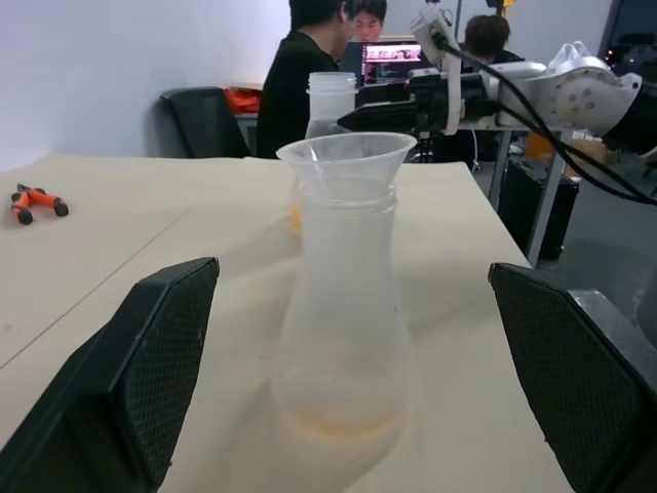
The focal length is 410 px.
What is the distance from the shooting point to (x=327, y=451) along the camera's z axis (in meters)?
0.19

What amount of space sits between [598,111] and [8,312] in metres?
0.48

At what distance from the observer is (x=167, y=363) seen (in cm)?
6.9

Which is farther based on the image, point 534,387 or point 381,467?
point 381,467

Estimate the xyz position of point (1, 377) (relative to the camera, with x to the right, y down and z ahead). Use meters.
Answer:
(-0.191, 0.075, 0.233)

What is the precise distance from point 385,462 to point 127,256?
0.982 ft

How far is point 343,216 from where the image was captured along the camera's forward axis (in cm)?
16.2

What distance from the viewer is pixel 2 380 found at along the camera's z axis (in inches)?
9.06

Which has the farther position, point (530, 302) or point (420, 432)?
point (420, 432)

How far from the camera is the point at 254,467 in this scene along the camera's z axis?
0.18m

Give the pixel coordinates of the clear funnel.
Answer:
(347, 161)

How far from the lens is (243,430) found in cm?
20.0

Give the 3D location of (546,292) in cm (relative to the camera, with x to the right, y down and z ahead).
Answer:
(4.1, 0.8, 7.5)

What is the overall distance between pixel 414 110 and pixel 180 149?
0.86 meters

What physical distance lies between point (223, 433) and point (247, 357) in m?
0.05

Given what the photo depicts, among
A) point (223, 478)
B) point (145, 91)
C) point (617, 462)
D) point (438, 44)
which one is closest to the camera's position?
point (617, 462)

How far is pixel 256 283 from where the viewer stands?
1.083ft

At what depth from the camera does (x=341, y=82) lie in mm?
365
